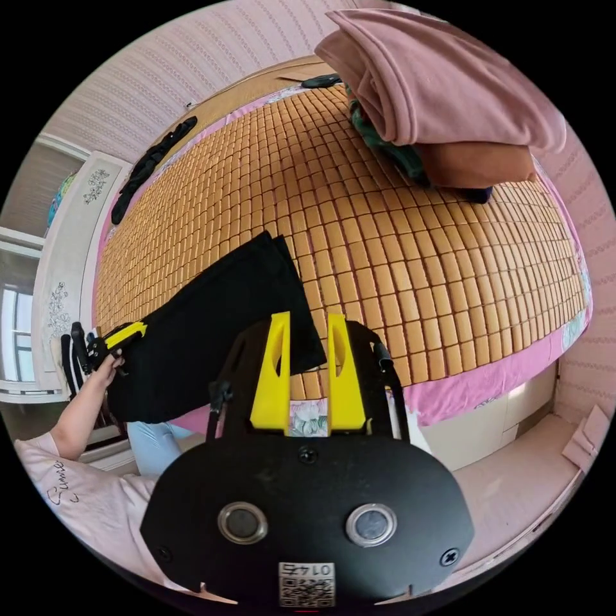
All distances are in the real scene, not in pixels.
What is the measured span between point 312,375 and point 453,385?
0.596ft

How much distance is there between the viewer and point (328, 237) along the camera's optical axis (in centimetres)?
22.3

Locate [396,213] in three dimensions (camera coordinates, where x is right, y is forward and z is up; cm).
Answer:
(11.9, 19.9, 13.3)

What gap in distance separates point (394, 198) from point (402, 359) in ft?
0.691

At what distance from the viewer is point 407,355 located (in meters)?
0.188

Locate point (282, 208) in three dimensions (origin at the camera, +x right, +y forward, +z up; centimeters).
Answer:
(-3.7, 24.9, 16.1)

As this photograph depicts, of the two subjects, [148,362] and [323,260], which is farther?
[148,362]

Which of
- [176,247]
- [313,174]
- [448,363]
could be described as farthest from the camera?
[176,247]

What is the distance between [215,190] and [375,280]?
0.371 m

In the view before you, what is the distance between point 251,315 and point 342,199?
0.210 meters

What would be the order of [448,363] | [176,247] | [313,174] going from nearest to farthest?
[448,363] → [313,174] → [176,247]

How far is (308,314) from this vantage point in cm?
22.5

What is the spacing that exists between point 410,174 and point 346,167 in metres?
0.101

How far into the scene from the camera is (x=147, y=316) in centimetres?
33.4

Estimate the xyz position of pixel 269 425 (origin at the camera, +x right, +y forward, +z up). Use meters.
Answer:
(-0.013, 0.057, -0.040)

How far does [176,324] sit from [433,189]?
1.614 feet

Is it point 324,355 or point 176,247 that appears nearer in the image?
point 324,355

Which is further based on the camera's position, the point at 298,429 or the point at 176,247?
the point at 176,247

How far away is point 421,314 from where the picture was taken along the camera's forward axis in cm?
18.6

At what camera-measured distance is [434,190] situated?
0.182 m

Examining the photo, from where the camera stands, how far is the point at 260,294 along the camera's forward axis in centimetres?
24.5

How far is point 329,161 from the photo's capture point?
234 mm

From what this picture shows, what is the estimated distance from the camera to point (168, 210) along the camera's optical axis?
0.365m
